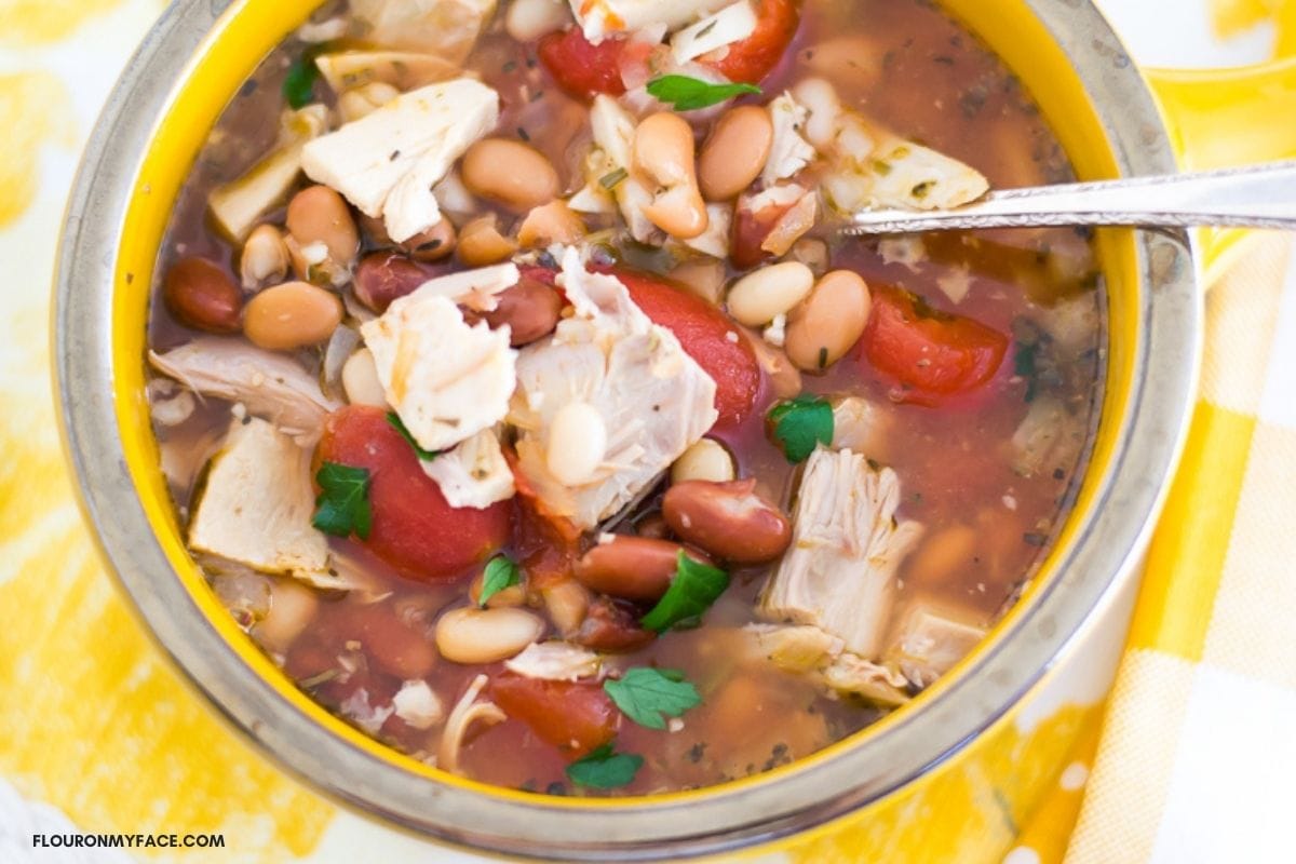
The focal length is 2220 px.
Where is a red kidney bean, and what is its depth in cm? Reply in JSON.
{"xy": [727, 520], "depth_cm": 26.6}
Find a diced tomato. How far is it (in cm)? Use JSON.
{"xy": [408, 501], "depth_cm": 27.3}
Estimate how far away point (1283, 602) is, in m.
0.30
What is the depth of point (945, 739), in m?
0.26
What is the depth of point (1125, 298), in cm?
27.0
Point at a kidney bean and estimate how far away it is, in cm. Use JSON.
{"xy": [630, 567], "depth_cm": 26.6}
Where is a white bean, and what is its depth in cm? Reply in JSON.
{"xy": [486, 634], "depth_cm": 27.1}
